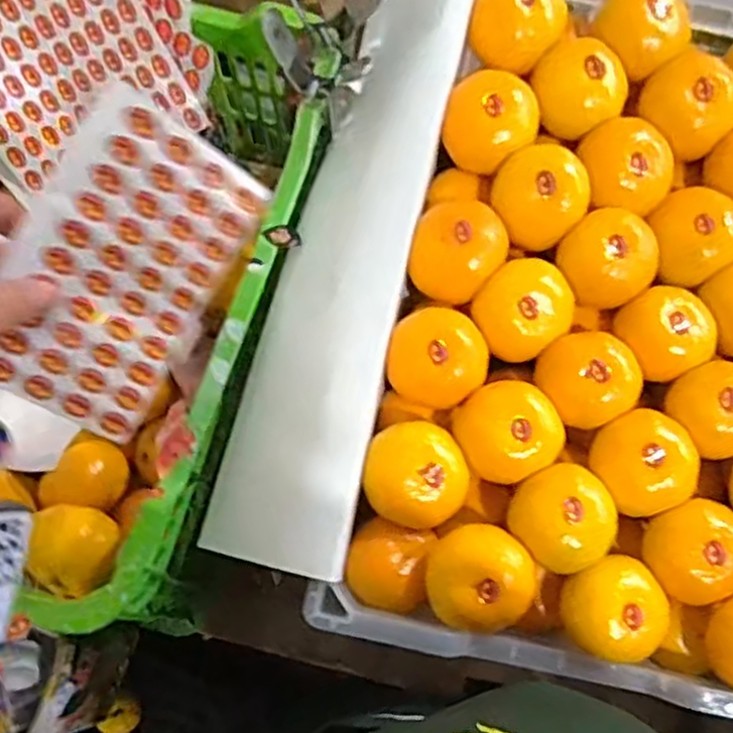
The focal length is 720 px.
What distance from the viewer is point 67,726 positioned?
0.53 m

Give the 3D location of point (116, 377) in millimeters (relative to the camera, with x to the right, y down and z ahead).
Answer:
(-136, 10, 408)

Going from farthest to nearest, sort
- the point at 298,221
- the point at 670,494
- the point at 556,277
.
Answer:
the point at 298,221 > the point at 556,277 > the point at 670,494

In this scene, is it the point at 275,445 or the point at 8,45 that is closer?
the point at 275,445

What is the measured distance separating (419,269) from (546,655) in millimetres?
269

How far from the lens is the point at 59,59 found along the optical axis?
0.61 m

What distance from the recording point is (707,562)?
0.42m

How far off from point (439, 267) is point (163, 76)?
283 mm

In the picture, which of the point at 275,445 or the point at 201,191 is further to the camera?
the point at 275,445

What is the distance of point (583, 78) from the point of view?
51.8 cm

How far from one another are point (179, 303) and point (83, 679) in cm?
32.0

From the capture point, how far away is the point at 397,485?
0.46 m

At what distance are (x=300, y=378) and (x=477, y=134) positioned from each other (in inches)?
8.11

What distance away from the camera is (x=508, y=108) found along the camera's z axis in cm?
52.1

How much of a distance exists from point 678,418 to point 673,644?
150 mm

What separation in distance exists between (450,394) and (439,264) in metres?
0.09

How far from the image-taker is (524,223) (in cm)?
50.9

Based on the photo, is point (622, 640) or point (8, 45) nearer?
point (622, 640)

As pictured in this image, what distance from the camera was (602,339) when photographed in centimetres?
48.2

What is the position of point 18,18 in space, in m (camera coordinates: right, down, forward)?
(-0.258, -0.253, 0.602)

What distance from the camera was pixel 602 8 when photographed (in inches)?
21.51

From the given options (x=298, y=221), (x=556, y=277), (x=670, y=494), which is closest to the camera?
(x=670, y=494)

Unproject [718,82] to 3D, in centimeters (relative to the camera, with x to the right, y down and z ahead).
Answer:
(24.1, -18.7, 51.4)
